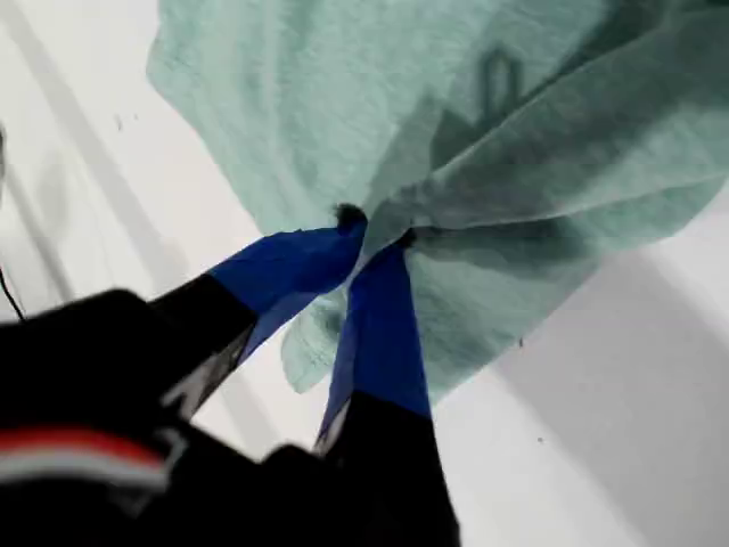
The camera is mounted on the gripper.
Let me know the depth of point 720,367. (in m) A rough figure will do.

0.12 metres

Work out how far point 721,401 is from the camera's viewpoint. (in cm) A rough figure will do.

12 centimetres

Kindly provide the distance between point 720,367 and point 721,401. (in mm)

8 millimetres

